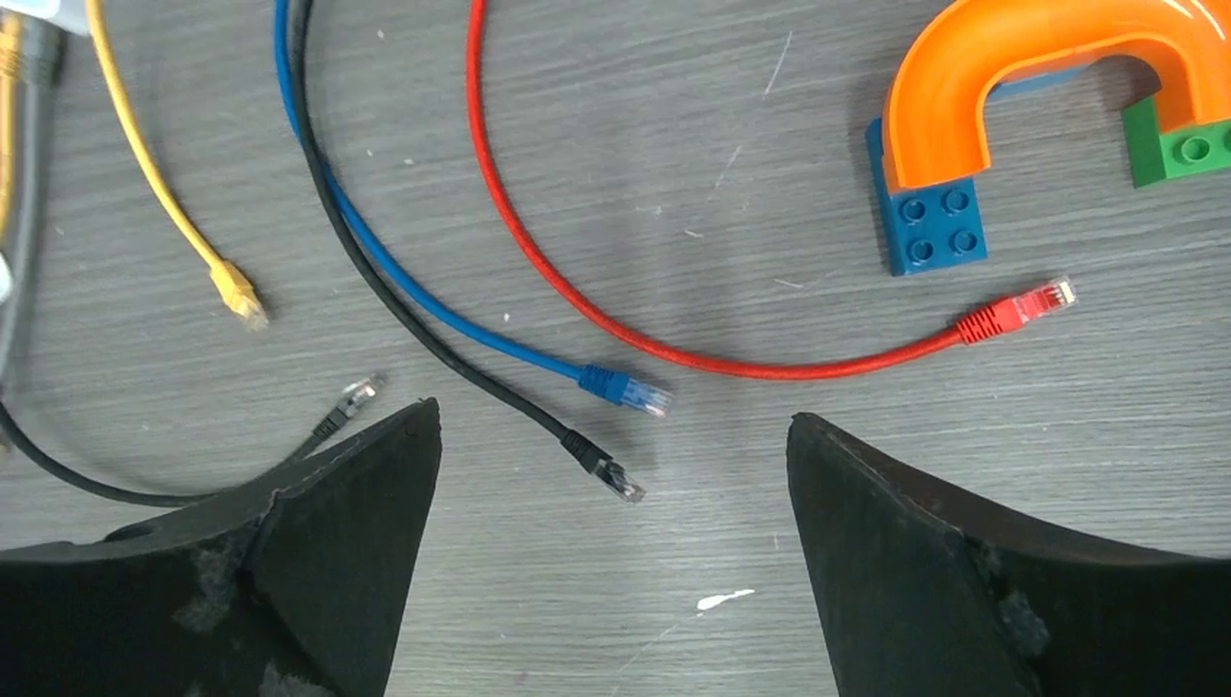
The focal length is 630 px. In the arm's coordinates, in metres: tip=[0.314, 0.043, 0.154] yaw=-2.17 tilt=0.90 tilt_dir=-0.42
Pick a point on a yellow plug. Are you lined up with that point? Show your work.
Yellow plug: pixel (232, 283)
Spot straight below the gripper: (678, 387)
Error right in the picture: about -0.223 m
Error up in the picture: about 0.049 m
Picture right, in the arm's axes = (cos(yaw), sin(yaw)) = (cos(-2.17), sin(-2.17)) = (-0.564, -0.826)
Picture up, in the arm's axes = (-sin(yaw), cos(yaw)) = (0.826, -0.564)
Move = error right * picture right + error up * picture up = -0.223 * (-0.564, -0.826) + 0.049 * (0.826, -0.564) = (0.166, 0.157) m
Goal = tip + move = (0.314, 0.043) + (0.166, 0.157) = (0.480, 0.200) m
Distance to move = sqrt(0.166^2 + 0.157^2) = 0.228 m
Lined up (within 0.02 m)? 0.228 >= 0.02, so no
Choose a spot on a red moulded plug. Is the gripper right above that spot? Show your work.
Red moulded plug: pixel (1006, 315)
Spot straight below the gripper: (678, 387)
Error right in the picture: about 0.135 m
Error up in the picture: about 0.031 m
Picture right, in the arm's axes = (cos(yaw), sin(yaw)) = (cos(-2.17), sin(-2.17)) = (-0.564, -0.826)
Picture up, in the arm's axes = (-sin(yaw), cos(yaw)) = (0.826, -0.564)
Move = error right * picture right + error up * picture up = 0.135 * (-0.564, -0.826) + 0.031 * (0.826, -0.564) = (-0.051, -0.129) m
Goal = tip + move = (0.314, 0.043) + (-0.051, -0.129) = (0.263, -0.086) m
Distance to move = sqrt((-0.051)^2 + (-0.129)^2) = 0.139 m
Lined up (within 0.02 m)? 0.139 >= 0.02, so no
